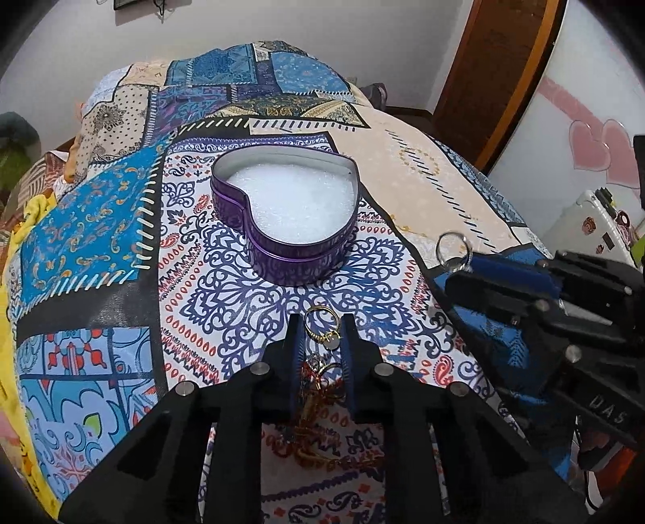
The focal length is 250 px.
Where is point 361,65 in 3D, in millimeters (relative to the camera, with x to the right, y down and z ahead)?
(264, -1324, 1298)

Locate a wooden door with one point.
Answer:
(495, 72)

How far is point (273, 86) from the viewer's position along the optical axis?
1.691 ft

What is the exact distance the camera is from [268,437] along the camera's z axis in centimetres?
9.0

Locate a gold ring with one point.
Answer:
[325, 335]

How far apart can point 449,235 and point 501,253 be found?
61 millimetres

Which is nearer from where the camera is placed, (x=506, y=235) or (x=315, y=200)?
(x=315, y=200)

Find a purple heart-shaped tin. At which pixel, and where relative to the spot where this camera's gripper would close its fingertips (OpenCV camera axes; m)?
(298, 265), offset (-0.012, -0.032, -0.005)

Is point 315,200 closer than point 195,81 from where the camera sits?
Yes

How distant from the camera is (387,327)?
0.13m

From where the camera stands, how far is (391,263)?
153 mm

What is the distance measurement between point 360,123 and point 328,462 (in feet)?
1.15

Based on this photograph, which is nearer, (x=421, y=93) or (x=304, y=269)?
(x=304, y=269)

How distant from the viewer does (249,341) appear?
11.7 cm

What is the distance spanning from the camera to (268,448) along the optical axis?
0.09 meters

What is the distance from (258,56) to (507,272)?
772 millimetres

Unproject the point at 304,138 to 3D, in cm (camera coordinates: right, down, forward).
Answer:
(-2.0, -12.7, 23.8)

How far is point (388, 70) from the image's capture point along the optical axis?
4.538 ft

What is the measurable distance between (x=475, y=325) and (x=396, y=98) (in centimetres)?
209.3

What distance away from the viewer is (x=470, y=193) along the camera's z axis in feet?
0.82
